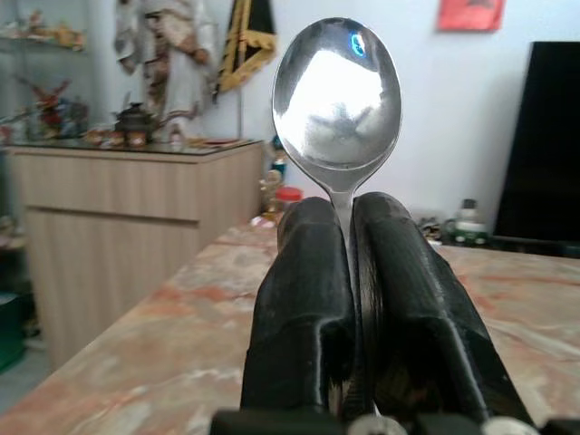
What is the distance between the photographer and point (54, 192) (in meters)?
0.982

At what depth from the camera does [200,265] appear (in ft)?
2.185

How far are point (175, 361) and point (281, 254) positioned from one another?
390 mm

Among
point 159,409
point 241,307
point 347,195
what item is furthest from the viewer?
point 241,307

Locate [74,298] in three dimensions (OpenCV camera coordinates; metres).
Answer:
(-0.639, 0.251, 1.075)

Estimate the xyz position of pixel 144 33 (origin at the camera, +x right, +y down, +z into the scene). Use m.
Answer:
(-0.454, -0.572, 1.129)

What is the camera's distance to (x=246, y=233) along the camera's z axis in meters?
0.837

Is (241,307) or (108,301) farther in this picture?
(108,301)

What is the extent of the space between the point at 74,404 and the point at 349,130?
0.382 m

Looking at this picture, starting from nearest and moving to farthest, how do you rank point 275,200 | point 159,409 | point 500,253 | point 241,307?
point 159,409, point 241,307, point 500,253, point 275,200

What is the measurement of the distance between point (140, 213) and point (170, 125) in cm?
34.9

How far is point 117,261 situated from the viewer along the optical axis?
100.7 centimetres

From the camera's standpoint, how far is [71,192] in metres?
0.971

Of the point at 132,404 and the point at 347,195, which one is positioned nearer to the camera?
the point at 347,195

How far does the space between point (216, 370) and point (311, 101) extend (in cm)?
36.2

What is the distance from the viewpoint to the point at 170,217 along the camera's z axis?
0.935 metres

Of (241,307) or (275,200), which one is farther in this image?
(275,200)

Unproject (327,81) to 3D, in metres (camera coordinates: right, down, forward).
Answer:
(0.012, -0.041, 0.112)

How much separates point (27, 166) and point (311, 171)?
44.52 inches

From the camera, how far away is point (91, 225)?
3.245 feet

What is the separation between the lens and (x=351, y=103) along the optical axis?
11.2 cm

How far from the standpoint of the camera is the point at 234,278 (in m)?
0.617

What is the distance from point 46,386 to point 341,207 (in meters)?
0.407
